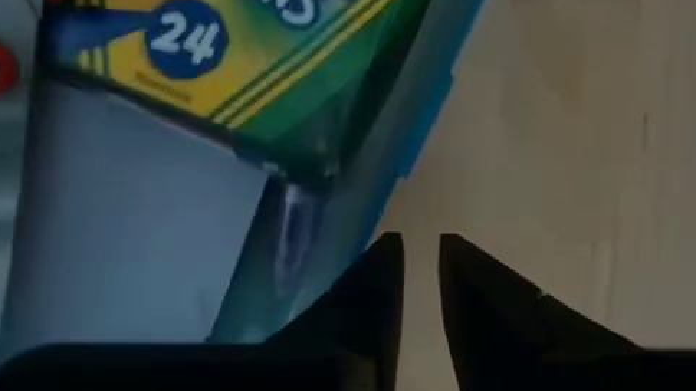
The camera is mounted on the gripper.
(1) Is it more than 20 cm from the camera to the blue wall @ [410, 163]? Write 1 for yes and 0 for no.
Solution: 0
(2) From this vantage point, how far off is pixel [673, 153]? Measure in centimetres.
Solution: It's roughly 15.0 cm from the lens.
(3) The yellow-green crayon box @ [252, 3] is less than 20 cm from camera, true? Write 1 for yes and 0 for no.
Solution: 1
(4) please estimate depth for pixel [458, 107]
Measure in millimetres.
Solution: Around 136 mm.
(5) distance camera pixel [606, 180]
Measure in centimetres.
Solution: I'd say 14.7 cm.
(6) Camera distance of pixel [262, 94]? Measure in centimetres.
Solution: 9.6 cm from the camera.
